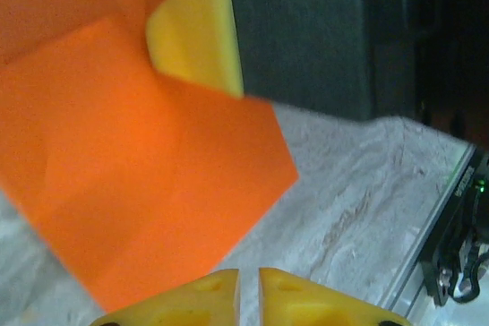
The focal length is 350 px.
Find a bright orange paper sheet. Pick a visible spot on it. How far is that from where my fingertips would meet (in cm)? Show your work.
Where the fingertips would meet: pixel (247, 287), depth: about 9.3 cm
Bright orange paper sheet: pixel (141, 172), depth: about 11.6 cm
Forward = object depth - fingertip depth = 11.6 - 9.3 = 2.3 cm
Right of the fingertips: about -3.5 cm
Down from the fingertips: about -2.9 cm
Distance = sqrt(forward^2 + right^2 + down^2) = sqrt(2.3^2 + (-3.5)^2 + (-2.9)^2) = 5.1 cm
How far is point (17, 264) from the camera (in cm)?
9.4
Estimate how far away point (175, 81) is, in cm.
12.1
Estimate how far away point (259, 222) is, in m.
0.155
